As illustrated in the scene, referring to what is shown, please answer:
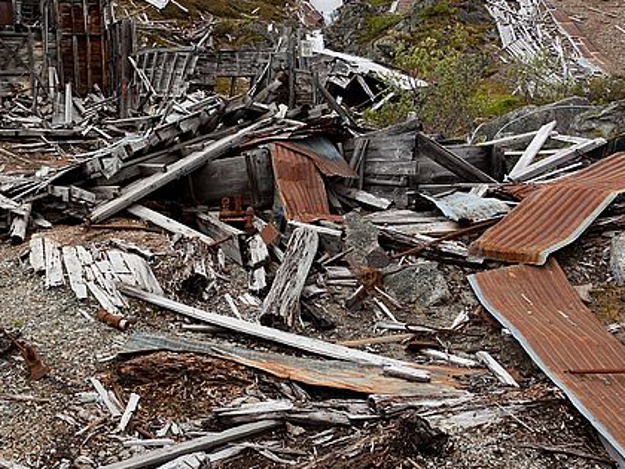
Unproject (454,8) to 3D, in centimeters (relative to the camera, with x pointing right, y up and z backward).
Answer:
(784, 1305, -3655)

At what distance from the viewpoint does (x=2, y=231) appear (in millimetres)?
8983

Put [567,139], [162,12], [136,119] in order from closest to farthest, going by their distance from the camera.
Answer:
[567,139] → [136,119] → [162,12]

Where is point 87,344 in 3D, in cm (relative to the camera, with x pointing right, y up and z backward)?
(-234, -115, -609)

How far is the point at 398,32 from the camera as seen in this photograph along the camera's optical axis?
37.2 m

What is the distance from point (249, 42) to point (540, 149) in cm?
3032

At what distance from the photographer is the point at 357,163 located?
469 inches

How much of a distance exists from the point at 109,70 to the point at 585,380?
1868cm

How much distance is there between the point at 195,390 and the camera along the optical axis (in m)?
5.61

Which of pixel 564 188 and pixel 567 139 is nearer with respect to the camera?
pixel 564 188

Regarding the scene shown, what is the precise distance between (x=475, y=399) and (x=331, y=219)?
473 centimetres

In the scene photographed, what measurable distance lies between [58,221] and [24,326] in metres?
3.53

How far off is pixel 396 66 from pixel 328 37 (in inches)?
601

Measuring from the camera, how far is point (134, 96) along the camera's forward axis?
21.0 metres

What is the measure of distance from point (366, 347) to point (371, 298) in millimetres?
1232

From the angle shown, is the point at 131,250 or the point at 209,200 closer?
the point at 131,250

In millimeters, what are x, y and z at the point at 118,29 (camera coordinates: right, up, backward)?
(-6901, 7346, -20467)

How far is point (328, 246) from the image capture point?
928 cm

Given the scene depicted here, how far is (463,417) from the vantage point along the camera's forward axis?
5.64 m

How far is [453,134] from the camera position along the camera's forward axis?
19.8 metres

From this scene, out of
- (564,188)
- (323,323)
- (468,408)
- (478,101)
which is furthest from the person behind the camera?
(478,101)

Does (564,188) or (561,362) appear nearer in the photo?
(561,362)

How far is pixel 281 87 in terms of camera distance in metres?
14.7
